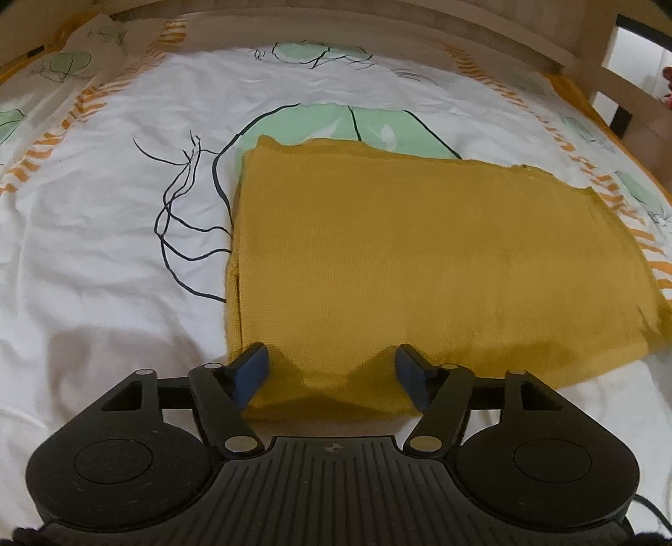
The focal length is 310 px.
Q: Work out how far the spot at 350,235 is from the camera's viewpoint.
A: That's 175 millimeters.
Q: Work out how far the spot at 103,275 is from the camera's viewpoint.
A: That's 142 millimeters.
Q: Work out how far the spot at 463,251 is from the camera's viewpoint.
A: That's 174 millimeters.
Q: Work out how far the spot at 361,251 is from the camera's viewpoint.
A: That's 168 millimeters.
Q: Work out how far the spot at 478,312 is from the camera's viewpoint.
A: That's 153 millimeters.
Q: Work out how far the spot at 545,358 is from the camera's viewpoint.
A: That's 142 millimeters.
